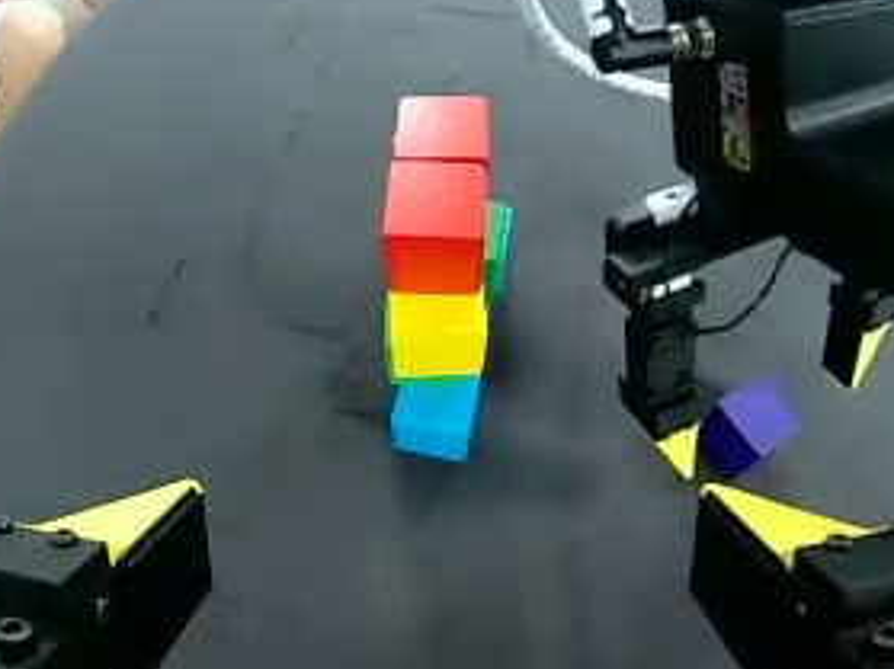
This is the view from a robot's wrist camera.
1. Tell me how wide the yellow cube near 434,328 is.
A) 0.031 m
B) 0.051 m
A)
2. Tell me how wide the red cube near 434,219 is.
A) 0.006 m
B) 0.018 m
C) 0.030 m
D) 0.010 m
C)
3. How far away does the yellow cube near 434,328 sit from the point where this was shot?
A) 0.214 m
B) 0.049 m
C) 0.131 m
D) 0.080 m
A)
4. How far are the purple cube near 754,424 and the red cube near 434,219 from each other?
A) 0.281 m
B) 0.164 m
B)
